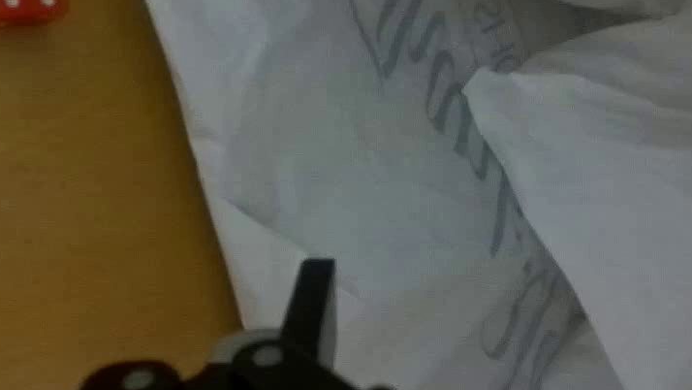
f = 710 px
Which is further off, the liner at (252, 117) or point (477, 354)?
Of the liner at (252, 117) and point (477, 354), the more remote from the camera is point (477, 354).
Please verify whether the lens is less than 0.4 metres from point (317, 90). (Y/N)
Y
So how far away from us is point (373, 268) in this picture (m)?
Point (373, 268) lies at roughly 0.209 metres from the camera.
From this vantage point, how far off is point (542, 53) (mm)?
The range from the camera to point (542, 53) is 253 millimetres.
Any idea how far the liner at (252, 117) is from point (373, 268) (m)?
The direct distance between the liner at (252, 117) and point (373, 268) works out to 0.057 metres.
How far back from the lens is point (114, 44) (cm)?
Point (114, 44) is at a depth of 17.7 centimetres.
